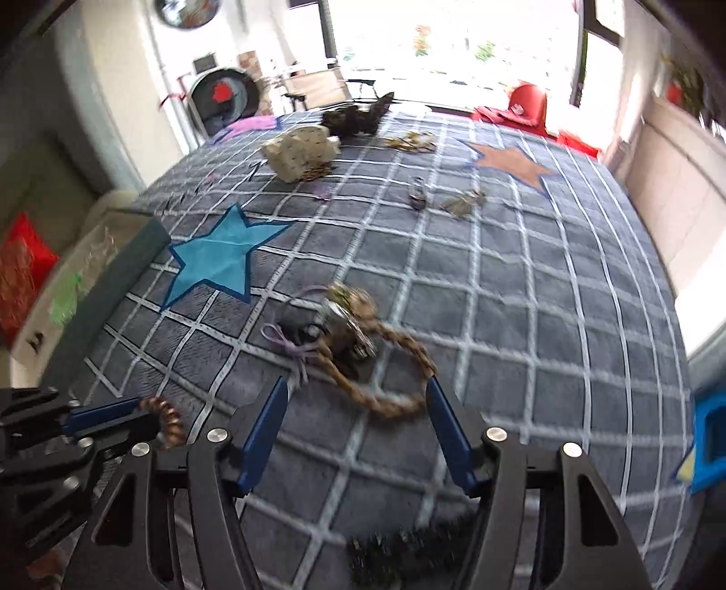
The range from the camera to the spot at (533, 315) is 151 mm.
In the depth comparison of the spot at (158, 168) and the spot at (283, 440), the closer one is the spot at (283, 440).
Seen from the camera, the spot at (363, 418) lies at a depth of 130 mm.
